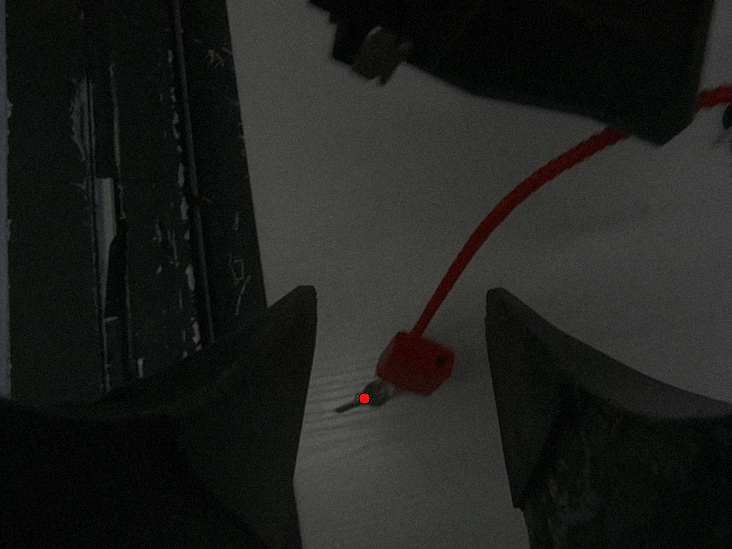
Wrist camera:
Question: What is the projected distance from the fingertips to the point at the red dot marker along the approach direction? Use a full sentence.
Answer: In the gripper's forward direction, the gap from the tips to the point at the red dot marker measures 4 centimetres.

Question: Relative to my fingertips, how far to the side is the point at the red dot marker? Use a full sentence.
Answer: Laterally, the point at the red dot marker lies away from the gripper tips by 2 centimetres to the left.

